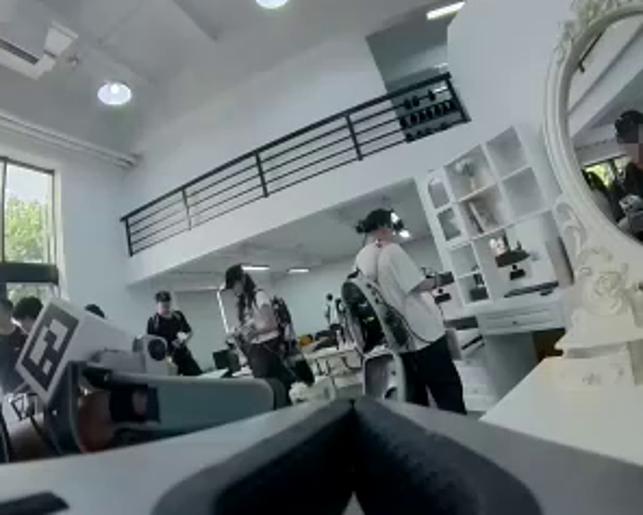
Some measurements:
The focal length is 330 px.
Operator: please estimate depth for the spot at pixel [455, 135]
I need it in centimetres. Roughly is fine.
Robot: 373 cm
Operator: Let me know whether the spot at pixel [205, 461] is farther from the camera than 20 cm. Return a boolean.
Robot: false
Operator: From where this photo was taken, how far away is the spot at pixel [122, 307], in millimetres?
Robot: 5081 mm
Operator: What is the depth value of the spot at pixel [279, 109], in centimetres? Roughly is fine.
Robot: 470 cm
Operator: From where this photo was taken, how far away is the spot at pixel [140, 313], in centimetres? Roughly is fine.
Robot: 533 cm
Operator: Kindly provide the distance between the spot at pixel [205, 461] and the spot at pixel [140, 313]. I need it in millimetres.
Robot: 6179 mm
